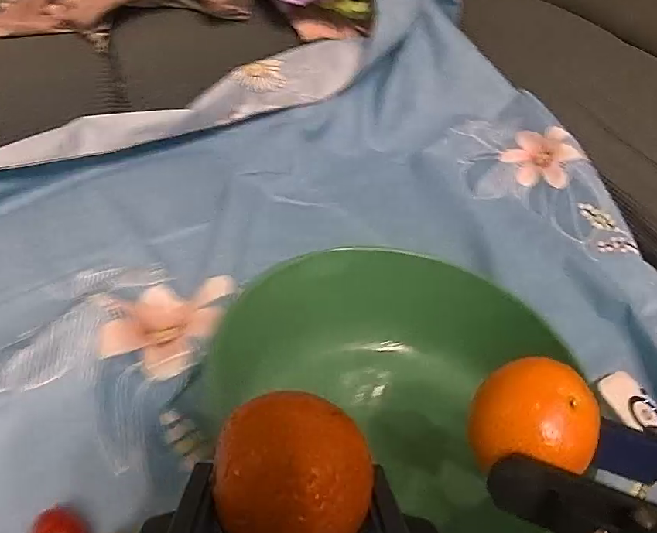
Q1. Identify the one closer to the camera: the spot at x=8, y=377 or the spot at x=131, y=316.
A1. The spot at x=8, y=377.

Q2. I need to know: is the spot at x=524, y=406 over 0.2 m from the camera? Yes or no?
A2. No.

Q3. The spot at x=524, y=406 from the spot at x=145, y=310, distance?
A3. 0.267 m.

Q4. How far off is the spot at x=145, y=310 from whoever took this picture?
A4. 0.316 m.

Q5. Calculate the distance from the spot at x=375, y=124 to the spot at x=234, y=237.
A5. 0.352 m.

Q6. Could you tell me how far apart the spot at x=131, y=316 and the spot at x=391, y=176 really are?
A6. 0.398 m.

